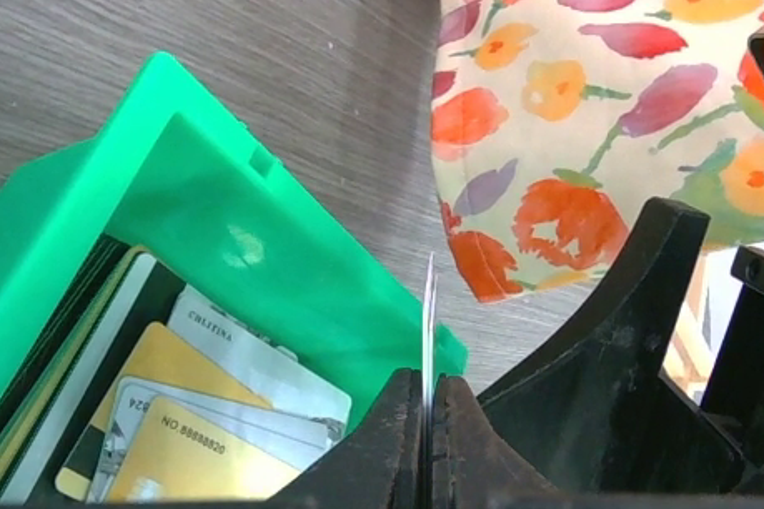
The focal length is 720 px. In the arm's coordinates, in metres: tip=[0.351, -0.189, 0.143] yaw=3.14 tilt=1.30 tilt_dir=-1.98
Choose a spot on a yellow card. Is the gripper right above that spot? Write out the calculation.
Yellow card: pixel (188, 461)
Going straight down, the gripper lands at: (138, 409)
Offset right in the picture ≈ 0.018 m
Offset up in the picture ≈ -0.014 m
Picture right, in the arm's axes = (cos(yaw), sin(yaw)) = (cos(3.14), sin(3.14)) = (-1.000, 0.002)
Picture up, in the arm's axes = (-sin(yaw), cos(yaw)) = (-0.002, -1.000)
Move = offset right × picture right + offset up × picture up = 0.018 × (-1.000, 0.002) + (-0.014) × (-0.002, -1.000) = (-0.018, 0.014) m
New position = tip + move = (0.351, -0.189) + (-0.018, 0.014) = (0.333, -0.175) m
Distance to move = √((-0.018)² + 0.014²) = 0.023 m
Lined up (within 0.02 m)? 0.023 ≥ 0.02, so no
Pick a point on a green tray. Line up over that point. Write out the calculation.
Green tray: pixel (173, 183)
Going straight down, the gripper lands at: (138, 409)
Offset right in the picture ≈ -0.015 m (measured in the arm's xy plane; from this camera angle, the point appears right of the landing spot)
Offset up in the picture ≈ 0.057 m
Picture right, in the arm's axes = (cos(yaw), sin(yaw)) = (cos(3.14), sin(3.14)) = (-1.000, 0.002)
Picture up, in the arm's axes = (-sin(yaw), cos(yaw)) = (-0.002, -1.000)
Move = offset right × picture right + offset up × picture up = -0.015 × (-1.000, 0.002) + 0.057 × (-0.002, -1.000) = (0.015, -0.057) m
New position = tip + move = (0.351, -0.189) + (0.015, -0.057) = (0.366, -0.246) m
Distance to move = √(0.015² + (-0.057)²) = 0.059 m
Lined up before moving (within 0.02 m)? 0.059 ≥ 0.02, so no
